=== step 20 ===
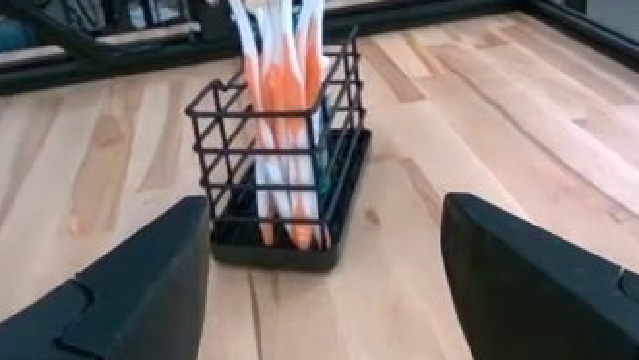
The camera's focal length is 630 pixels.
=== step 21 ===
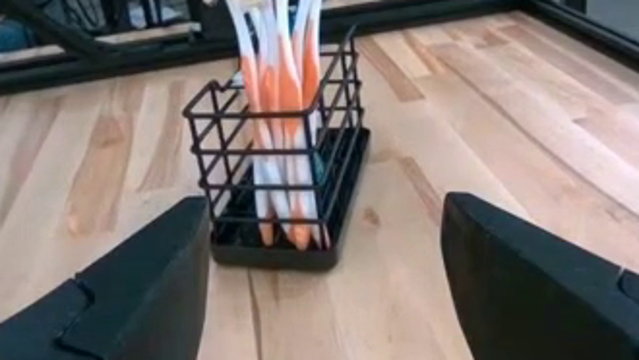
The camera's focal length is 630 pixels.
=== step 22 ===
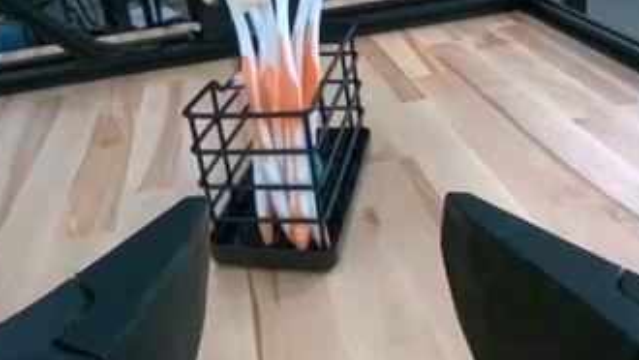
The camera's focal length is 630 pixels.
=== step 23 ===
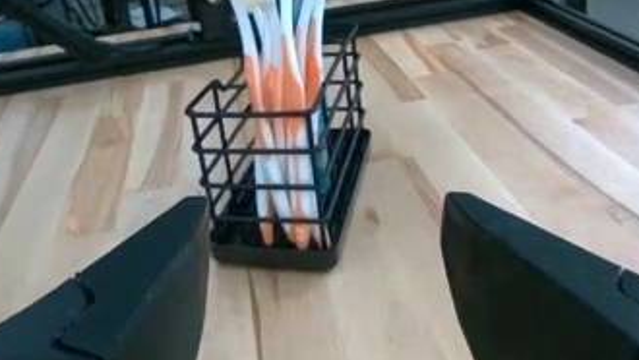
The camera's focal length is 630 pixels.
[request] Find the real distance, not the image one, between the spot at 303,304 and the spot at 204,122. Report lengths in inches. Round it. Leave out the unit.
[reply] 11
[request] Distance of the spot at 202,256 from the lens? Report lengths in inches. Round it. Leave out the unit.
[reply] 4
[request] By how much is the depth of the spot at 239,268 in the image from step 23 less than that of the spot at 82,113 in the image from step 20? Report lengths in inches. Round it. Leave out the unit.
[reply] 10
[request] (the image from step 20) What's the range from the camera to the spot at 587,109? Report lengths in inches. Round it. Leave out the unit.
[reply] 20
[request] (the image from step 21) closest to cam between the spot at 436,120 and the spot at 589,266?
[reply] spot at 589,266
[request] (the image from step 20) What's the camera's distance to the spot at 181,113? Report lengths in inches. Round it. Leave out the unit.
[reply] 24
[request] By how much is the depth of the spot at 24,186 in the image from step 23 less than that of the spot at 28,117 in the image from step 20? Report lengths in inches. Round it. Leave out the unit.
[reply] 5
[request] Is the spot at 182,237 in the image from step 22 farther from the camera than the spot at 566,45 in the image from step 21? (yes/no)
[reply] No
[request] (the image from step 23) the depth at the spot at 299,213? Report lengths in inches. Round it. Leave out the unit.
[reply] 14
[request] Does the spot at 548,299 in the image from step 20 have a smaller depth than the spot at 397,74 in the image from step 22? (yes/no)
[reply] Yes
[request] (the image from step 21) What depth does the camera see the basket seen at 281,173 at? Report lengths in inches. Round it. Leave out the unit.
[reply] 14
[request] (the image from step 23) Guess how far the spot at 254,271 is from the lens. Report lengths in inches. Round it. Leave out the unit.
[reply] 15
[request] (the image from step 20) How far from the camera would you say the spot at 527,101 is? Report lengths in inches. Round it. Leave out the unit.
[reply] 21
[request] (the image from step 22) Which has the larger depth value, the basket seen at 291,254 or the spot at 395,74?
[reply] spot at 395,74
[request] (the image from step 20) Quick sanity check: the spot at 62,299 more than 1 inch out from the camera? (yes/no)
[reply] Yes
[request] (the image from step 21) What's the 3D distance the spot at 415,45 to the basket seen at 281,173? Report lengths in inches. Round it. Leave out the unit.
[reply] 15
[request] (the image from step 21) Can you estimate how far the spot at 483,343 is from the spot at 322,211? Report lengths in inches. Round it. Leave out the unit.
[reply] 10
